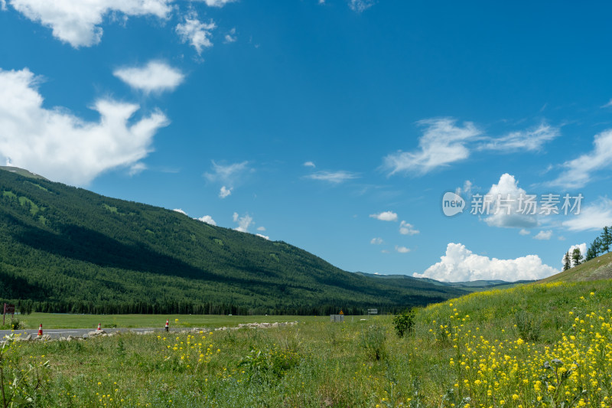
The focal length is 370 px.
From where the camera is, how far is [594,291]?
19.2 m

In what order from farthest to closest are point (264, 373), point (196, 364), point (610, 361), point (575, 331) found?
point (575, 331) > point (196, 364) > point (264, 373) > point (610, 361)

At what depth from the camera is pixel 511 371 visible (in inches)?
250

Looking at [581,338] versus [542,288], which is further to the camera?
[542,288]

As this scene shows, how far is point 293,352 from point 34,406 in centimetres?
693

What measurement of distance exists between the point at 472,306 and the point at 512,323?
17.2 feet

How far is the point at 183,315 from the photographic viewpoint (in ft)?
240

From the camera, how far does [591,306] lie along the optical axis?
15.9 meters

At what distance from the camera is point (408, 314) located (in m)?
17.4

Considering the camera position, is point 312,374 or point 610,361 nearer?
point 610,361

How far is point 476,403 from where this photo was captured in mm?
6152

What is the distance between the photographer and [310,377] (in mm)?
7973

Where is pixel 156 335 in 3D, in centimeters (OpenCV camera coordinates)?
(-822, 723, 2044)

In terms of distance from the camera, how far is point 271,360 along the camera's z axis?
10141 millimetres

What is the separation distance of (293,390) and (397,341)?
28.0ft

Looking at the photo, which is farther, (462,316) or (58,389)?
(462,316)

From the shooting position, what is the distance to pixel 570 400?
17.5 ft

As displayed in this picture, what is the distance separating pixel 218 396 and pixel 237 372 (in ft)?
8.73

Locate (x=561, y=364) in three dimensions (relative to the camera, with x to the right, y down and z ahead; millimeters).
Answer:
(3323, 2093, 4844)

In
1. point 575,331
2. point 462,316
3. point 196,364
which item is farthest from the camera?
point 462,316

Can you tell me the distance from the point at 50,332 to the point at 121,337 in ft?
42.1

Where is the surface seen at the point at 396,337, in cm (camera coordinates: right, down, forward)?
(376, 556, 1544)

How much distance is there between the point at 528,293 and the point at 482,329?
8.60 meters
